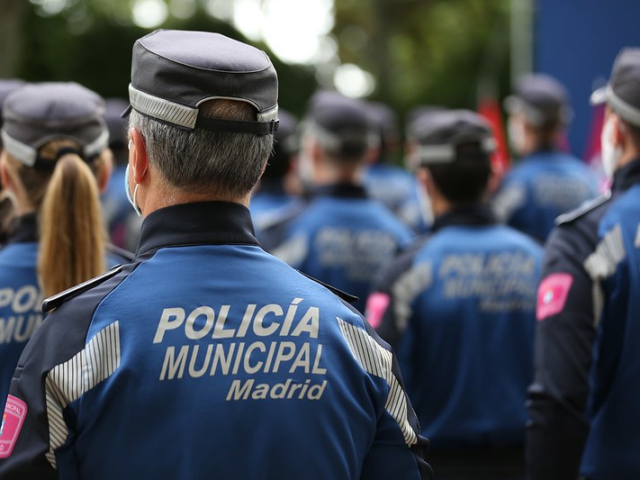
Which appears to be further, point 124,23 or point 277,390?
point 124,23

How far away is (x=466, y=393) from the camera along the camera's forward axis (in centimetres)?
403

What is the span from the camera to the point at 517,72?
1185cm

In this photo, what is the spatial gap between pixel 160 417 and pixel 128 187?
54 cm

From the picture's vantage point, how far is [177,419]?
187cm

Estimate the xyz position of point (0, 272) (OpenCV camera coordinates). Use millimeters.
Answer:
(-954, 97, 2954)

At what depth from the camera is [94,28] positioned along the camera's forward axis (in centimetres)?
1443

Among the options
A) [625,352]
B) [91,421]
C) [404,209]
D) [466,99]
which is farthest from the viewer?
[466,99]

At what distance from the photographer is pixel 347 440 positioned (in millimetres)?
1979

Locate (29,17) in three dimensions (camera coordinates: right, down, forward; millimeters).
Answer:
(-4161, -3182, 14156)

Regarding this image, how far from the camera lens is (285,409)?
1934 millimetres

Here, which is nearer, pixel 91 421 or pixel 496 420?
pixel 91 421

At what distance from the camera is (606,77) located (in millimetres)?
9109

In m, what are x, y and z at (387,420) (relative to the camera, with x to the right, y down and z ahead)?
(0.14, 0.37, 2.04)

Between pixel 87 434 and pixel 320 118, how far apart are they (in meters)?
3.94

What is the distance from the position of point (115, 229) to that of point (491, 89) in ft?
49.0

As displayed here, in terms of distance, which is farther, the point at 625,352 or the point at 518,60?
the point at 518,60

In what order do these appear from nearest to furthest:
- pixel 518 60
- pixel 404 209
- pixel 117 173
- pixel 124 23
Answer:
pixel 117 173
pixel 404 209
pixel 518 60
pixel 124 23

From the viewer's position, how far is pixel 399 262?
408 centimetres

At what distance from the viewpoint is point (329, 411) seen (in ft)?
6.43

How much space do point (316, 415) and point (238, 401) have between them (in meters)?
0.16

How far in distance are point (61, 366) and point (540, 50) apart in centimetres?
826

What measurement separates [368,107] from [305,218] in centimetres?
195
